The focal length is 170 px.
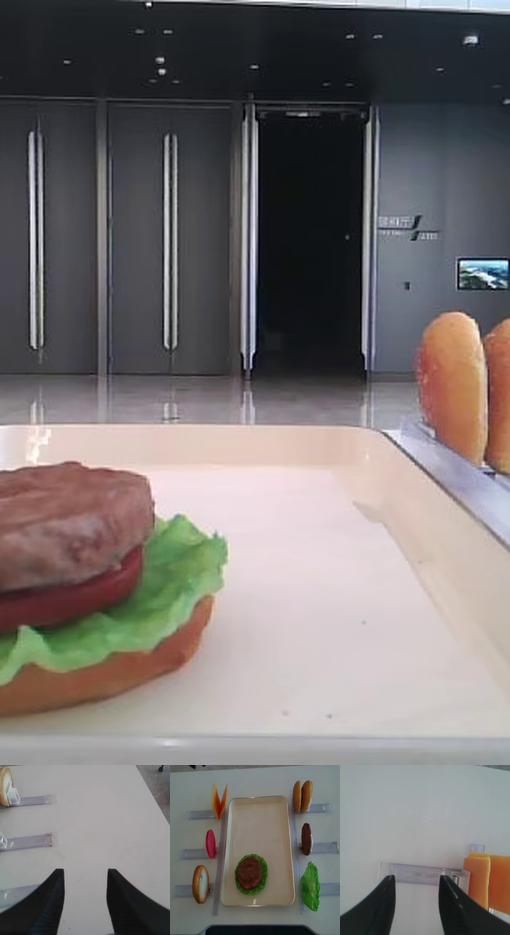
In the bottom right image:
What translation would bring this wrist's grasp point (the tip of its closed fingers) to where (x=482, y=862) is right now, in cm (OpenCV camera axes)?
(8.7, -0.5, 13.1)

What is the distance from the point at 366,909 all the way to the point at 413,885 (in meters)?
0.255

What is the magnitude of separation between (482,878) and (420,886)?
12.1 cm

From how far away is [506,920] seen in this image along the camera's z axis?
355 mm

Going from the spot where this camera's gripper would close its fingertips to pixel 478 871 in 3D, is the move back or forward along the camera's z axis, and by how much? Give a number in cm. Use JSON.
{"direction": "forward", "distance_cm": 14.0}

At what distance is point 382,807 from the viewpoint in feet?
1.038

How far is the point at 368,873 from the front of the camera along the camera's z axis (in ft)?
1.033

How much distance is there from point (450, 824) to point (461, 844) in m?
0.044

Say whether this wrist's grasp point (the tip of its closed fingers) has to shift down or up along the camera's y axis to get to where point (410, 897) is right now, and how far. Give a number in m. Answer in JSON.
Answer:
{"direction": "down", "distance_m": 0.066}

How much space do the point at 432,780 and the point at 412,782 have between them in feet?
0.126

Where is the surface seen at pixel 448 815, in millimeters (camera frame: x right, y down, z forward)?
(46, -65, 333)

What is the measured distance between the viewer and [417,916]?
1.080 ft

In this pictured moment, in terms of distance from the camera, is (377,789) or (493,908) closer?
(493,908)

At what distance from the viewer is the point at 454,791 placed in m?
0.333

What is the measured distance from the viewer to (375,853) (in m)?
0.316

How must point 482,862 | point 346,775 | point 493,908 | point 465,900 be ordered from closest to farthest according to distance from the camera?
1. point 465,900
2. point 482,862
3. point 493,908
4. point 346,775

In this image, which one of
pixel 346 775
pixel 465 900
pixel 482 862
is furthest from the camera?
pixel 346 775

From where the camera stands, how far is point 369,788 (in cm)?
31.3

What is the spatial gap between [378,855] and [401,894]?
0.083 metres

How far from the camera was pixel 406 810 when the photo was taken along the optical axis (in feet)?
1.058

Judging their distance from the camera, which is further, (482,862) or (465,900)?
(482,862)

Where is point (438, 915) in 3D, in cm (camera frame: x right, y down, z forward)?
(2.5, 12.3, 33.5)

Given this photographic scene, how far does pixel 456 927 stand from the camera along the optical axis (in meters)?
0.081

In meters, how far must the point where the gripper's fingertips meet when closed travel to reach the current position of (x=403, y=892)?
0.213

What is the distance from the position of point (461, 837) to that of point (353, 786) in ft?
0.734

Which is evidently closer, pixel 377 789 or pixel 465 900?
pixel 465 900

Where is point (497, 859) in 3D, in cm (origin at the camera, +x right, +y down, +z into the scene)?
(11.2, 1.4, 27.8)
